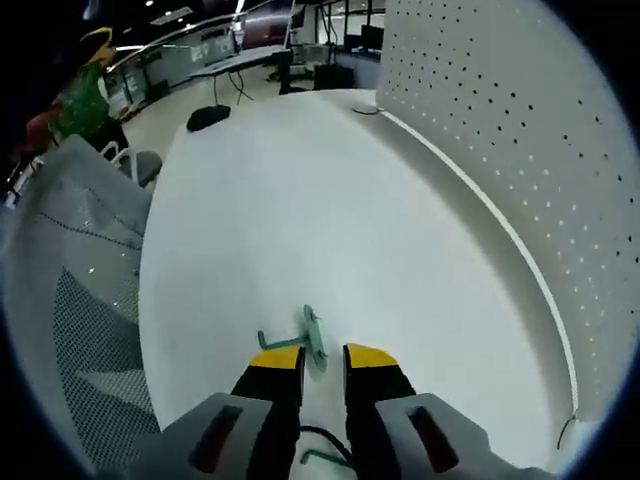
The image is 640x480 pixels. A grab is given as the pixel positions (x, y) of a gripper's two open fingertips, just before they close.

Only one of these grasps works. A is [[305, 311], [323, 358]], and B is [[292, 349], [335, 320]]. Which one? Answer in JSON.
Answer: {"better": "B", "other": "too_narrow"}

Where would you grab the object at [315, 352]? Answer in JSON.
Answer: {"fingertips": [[293, 340], [335, 330]]}

